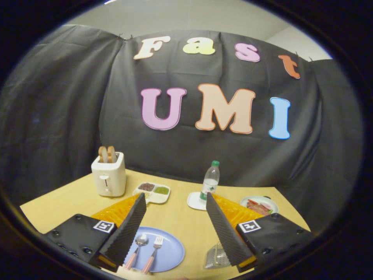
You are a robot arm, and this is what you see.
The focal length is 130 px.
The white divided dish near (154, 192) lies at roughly 20.2 inches from the camera.
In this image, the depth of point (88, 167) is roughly 29.3 inches.
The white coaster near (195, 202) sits 19.4 inches from the camera.
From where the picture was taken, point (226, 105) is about 26.8 inches away.
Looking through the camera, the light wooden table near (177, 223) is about 13.7 inches away.
